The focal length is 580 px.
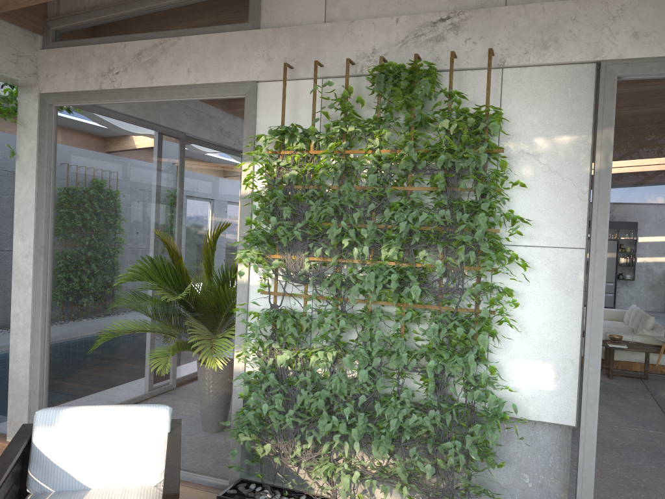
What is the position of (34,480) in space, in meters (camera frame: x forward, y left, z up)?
(2.76, 1.43, -1.11)

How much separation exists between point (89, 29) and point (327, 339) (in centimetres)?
287

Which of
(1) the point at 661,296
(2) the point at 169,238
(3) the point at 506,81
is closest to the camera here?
(1) the point at 661,296

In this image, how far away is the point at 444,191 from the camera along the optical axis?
313cm

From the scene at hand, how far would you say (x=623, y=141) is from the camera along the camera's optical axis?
297 centimetres

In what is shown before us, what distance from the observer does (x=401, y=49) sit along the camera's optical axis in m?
3.32

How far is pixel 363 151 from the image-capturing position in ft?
10.8

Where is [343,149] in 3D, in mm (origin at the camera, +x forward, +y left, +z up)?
(3309, -65, 576)

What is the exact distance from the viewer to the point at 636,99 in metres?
2.94

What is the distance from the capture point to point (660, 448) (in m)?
2.91

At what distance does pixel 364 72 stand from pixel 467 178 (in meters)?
0.92

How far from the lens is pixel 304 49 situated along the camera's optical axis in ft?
11.6

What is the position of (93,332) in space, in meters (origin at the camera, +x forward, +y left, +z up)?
(4.20, 1.74, -0.60)

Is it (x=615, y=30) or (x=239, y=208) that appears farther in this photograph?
(x=239, y=208)

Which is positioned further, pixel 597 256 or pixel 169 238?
pixel 169 238

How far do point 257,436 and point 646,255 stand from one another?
95.1 inches

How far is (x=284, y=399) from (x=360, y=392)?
0.55 m

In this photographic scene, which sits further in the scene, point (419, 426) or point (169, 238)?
point (169, 238)

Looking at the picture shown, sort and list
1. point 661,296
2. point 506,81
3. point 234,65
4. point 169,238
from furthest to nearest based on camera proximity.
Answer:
point 169,238 → point 234,65 → point 506,81 → point 661,296

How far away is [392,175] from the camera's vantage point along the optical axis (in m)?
3.38

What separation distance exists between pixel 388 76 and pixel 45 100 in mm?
2697

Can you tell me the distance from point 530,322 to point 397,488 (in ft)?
3.88

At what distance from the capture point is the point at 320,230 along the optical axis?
3404mm
